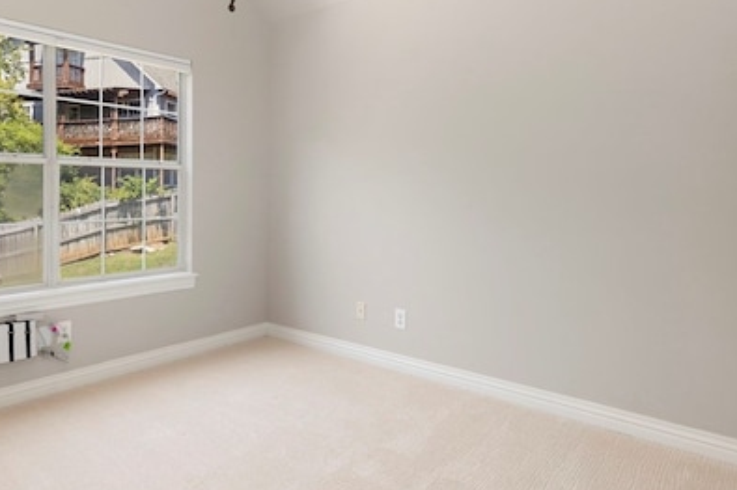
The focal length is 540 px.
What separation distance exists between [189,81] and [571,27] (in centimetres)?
247

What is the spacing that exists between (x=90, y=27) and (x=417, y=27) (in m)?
2.04

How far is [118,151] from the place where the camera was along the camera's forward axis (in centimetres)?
341

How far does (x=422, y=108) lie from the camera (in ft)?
11.4

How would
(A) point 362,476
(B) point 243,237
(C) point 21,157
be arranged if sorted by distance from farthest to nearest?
(B) point 243,237 > (C) point 21,157 > (A) point 362,476

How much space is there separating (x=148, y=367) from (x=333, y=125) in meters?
2.14

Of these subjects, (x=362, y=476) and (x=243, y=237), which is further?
(x=243, y=237)

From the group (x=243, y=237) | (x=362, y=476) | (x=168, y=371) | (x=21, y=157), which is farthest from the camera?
(x=243, y=237)

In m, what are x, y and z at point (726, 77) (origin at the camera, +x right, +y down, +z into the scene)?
(1.57, -0.75, 2.55)

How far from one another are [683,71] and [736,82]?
0.69 feet

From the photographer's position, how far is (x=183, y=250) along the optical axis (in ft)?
12.6

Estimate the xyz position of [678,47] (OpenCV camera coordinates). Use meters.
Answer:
(1.43, -0.93, 2.65)

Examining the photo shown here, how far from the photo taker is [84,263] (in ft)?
10.7

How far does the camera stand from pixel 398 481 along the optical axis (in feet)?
7.57

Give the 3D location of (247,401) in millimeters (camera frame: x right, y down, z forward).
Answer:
(-703, 892, 3048)

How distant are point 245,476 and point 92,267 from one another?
1.84 metres

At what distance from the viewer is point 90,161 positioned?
3215 mm

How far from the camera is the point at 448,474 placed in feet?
7.88

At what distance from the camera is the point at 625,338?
2888mm

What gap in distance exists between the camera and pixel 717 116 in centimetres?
258

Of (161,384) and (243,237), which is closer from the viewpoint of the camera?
(161,384)

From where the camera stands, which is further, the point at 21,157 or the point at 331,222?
the point at 331,222

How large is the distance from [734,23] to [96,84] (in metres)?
3.41
